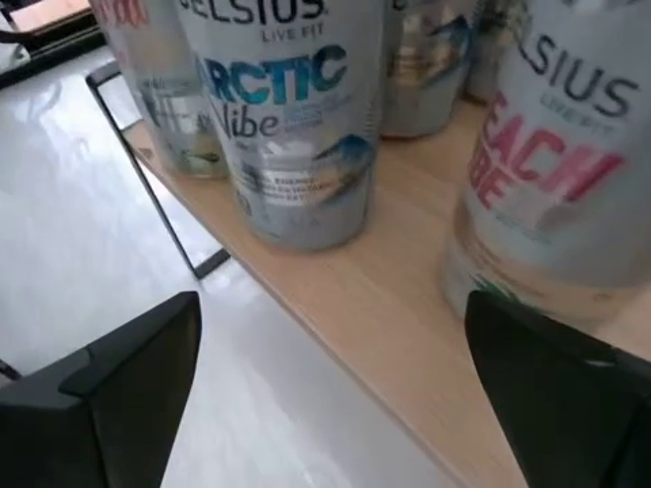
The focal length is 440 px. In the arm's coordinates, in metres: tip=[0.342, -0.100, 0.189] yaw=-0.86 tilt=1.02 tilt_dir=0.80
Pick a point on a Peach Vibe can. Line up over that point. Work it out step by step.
Peach Vibe can: pixel (579, 149)
Going straight down, the gripper lands at: (354, 466)
Offset right in the image: about 0.048 m
Offset up in the image: about 0.011 m
Image right, in the arm's axes = (cos(yaw), sin(yaw)) = (cos(-0.86), sin(-0.86)) = (0.652, -0.758)
Image up, in the arm's axes = (-sin(yaw), cos(yaw)) = (0.758, 0.652)
Move = offset right * image right + offset up * image up = 0.048 * (0.652, -0.758) + 0.011 * (0.758, 0.652) = (0.040, -0.029) m
Target = tip + move = (0.342, -0.100) + (0.040, -0.029) = (0.382, -0.129) m
Length of the move = sqrt(0.040^2 + (-0.029)^2) = 0.049 m
Already lined up (within 0.02 m)? 0.049 >= 0.02, so no
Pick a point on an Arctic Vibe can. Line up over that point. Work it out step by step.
Arctic Vibe can: pixel (296, 122)
Going straight down, the gripper lands at: (354, 466)
Offset right in the image: about -0.007 m
Offset up in the image: about 0.046 m
Image right, in the arm's axes = (cos(yaw), sin(yaw)) = (cos(-0.86), sin(-0.86)) = (0.652, -0.758)
Image up, in the arm's axes = (-sin(yaw), cos(yaw)) = (0.758, 0.652)
Move = offset right * image right + offset up * image up = -0.007 * (0.652, -0.758) + 0.046 * (0.758, 0.652) = (0.030, 0.035) m
Target = tip + move = (0.342, -0.100) + (0.030, 0.035) = (0.372, -0.065) m
Length of the move = sqrt(0.030^2 + 0.035^2) = 0.046 m
Already lined up (within 0.02 m)? 0.046 >= 0.02, so no
